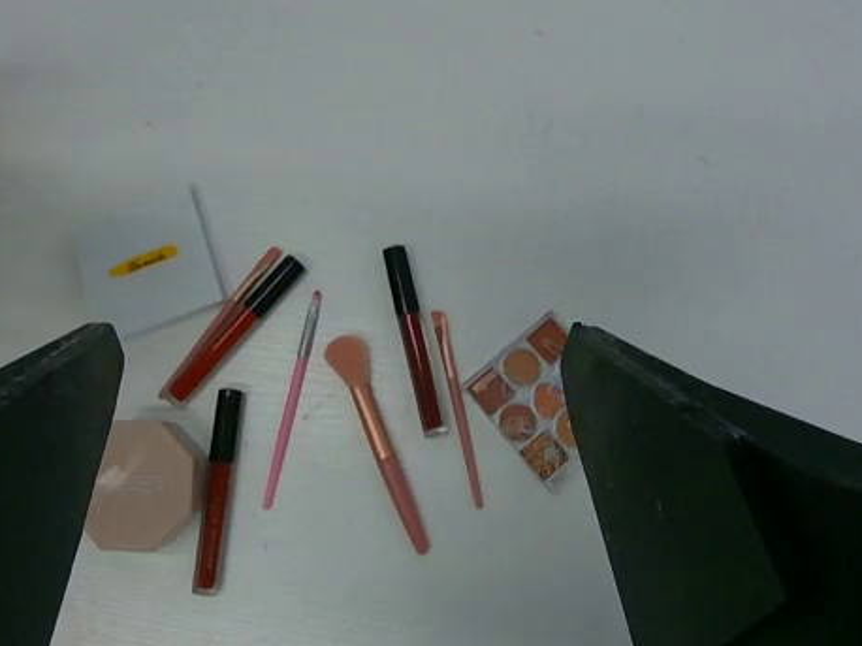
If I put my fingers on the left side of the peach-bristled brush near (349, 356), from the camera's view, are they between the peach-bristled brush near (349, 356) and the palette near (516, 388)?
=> no
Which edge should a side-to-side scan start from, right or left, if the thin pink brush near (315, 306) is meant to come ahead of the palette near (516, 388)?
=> left
